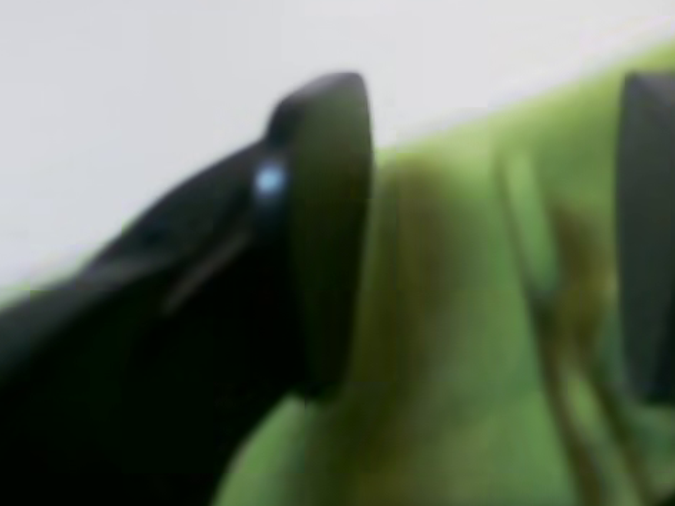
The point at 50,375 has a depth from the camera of 2.7 in.
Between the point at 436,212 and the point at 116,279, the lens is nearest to the point at 116,279.
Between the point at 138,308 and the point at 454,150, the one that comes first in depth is the point at 138,308.
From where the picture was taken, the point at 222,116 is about 6.3 in away.
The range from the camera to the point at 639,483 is 5.9 in.
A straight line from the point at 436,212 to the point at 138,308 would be 3.6 in long.
